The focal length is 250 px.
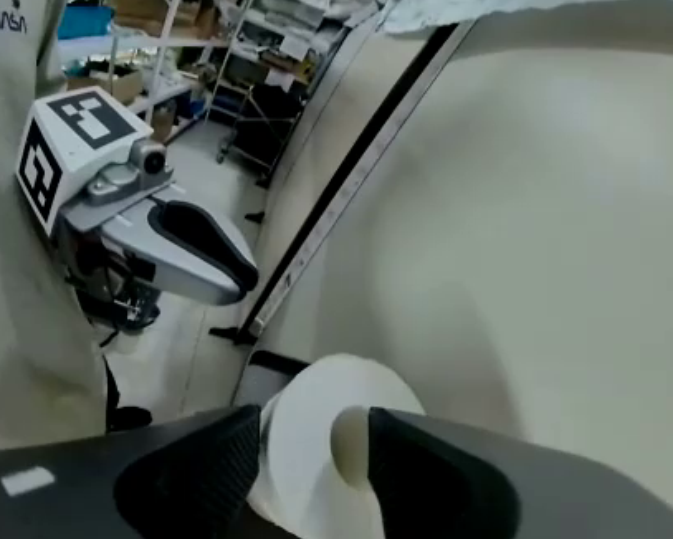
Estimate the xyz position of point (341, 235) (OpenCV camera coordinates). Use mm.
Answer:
(11, -75, 552)

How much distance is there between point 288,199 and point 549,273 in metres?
1.127

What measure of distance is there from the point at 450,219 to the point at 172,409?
3.902 ft

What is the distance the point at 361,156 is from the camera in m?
0.569

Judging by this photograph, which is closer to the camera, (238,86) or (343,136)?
(343,136)

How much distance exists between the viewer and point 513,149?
6.78 inches

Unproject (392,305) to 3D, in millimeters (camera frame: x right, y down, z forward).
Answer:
(55, 34, 239)

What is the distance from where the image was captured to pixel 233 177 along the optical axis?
7.134 feet

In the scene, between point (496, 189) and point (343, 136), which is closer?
point (496, 189)

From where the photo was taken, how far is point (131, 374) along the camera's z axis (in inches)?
32.55

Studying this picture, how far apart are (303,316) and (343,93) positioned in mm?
907

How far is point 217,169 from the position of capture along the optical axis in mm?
2145

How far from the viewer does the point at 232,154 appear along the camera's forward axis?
240.9 cm

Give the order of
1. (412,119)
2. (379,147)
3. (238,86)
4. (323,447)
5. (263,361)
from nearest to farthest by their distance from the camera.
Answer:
(323,447) → (263,361) → (412,119) → (379,147) → (238,86)

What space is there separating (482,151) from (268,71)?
3.054 meters

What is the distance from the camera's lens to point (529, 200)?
141 millimetres

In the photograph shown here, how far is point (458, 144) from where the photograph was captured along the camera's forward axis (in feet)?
0.832

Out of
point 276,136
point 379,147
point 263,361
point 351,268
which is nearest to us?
point 263,361

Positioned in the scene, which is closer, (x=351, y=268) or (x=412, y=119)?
(x=351, y=268)

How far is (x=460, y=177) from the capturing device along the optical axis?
0.746 feet

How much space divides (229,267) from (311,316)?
0.314 m

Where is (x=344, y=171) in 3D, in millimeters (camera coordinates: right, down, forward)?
(22, -243, 599)

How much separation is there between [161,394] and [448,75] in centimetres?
137.5
